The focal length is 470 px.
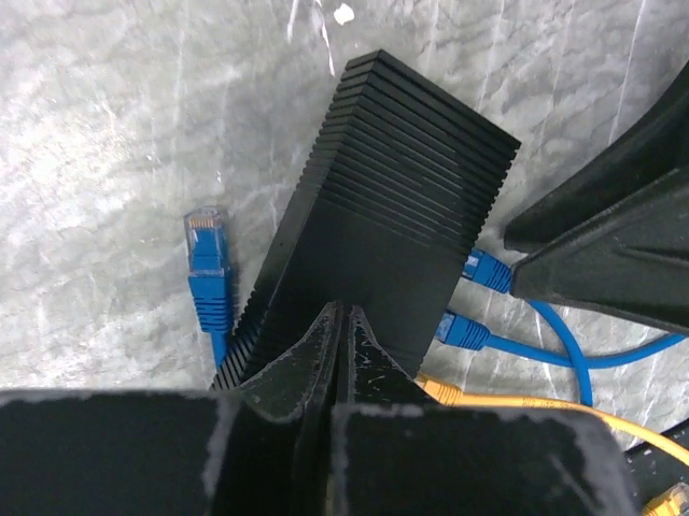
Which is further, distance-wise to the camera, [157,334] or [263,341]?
[157,334]

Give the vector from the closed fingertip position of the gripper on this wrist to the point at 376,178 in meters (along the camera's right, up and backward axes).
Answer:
(0.010, 0.044, -0.004)

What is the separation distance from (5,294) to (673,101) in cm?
23.9

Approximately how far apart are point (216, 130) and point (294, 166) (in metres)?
0.029

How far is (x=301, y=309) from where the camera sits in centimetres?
15.3

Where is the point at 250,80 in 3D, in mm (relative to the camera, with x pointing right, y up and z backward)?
(-32, 61, -162)

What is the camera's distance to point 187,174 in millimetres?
162

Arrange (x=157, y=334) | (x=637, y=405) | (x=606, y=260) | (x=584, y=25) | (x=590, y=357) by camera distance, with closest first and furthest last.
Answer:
1. (x=606, y=260)
2. (x=157, y=334)
3. (x=584, y=25)
4. (x=590, y=357)
5. (x=637, y=405)

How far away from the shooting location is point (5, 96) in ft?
0.465

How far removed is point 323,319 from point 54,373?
10.4 cm

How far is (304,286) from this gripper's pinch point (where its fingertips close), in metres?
0.016

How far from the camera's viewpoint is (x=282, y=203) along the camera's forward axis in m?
0.174

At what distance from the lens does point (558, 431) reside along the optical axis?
0.104ft

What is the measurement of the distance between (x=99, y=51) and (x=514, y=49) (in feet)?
0.507

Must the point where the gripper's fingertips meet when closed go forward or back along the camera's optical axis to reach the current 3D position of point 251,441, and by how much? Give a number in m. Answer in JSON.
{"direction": "back", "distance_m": 0.110}

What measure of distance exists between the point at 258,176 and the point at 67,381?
98 mm

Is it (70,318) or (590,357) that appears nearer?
(70,318)

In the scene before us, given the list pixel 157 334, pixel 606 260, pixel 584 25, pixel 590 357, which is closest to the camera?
pixel 606 260

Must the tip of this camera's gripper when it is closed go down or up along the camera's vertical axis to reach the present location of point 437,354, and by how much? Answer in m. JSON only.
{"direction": "down", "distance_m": 0.026}

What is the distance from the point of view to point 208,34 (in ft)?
0.508

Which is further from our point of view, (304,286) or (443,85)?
(443,85)

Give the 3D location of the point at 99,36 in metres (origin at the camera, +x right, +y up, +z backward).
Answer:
(-0.075, 0.069, -0.146)

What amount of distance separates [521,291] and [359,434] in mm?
143

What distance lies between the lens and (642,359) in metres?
0.256

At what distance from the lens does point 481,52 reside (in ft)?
0.610

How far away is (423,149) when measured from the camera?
0.509 ft

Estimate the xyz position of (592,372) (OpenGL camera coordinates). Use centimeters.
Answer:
(13.5, -6.2, -24.5)
